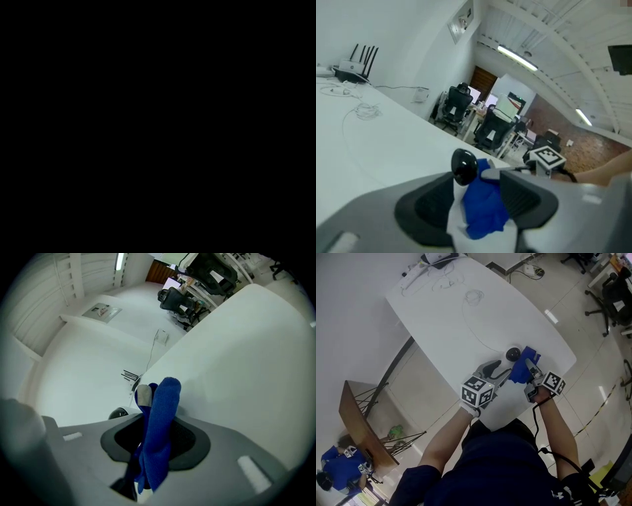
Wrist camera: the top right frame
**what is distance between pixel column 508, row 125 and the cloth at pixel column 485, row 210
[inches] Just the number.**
54.5

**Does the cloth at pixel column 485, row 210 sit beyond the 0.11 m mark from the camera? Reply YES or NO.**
YES

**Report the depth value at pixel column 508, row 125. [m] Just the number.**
1.436

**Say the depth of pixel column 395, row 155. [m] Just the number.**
0.197

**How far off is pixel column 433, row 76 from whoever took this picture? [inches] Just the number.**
48.5

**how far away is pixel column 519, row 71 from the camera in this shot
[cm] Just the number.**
309.8

